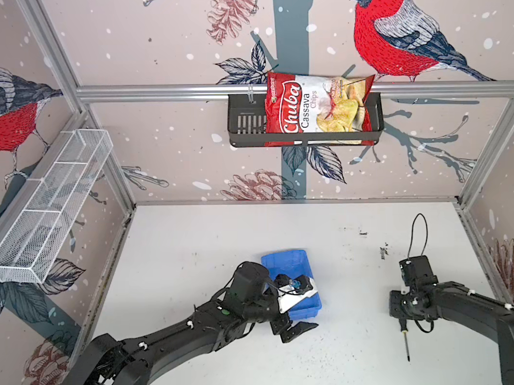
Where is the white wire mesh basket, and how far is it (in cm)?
(53, 199), 81.2 cm
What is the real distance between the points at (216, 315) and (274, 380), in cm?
31.9
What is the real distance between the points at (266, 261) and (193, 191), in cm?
41.1
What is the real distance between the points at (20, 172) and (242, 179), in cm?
62.9
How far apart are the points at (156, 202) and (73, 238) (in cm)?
36.3
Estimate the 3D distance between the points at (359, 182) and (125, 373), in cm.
98.3
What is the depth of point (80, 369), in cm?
45.4
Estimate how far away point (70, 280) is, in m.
0.95
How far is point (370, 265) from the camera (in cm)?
107.4
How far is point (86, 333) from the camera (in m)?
0.98
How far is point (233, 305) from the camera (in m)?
0.68
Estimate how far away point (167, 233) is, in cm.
116.6
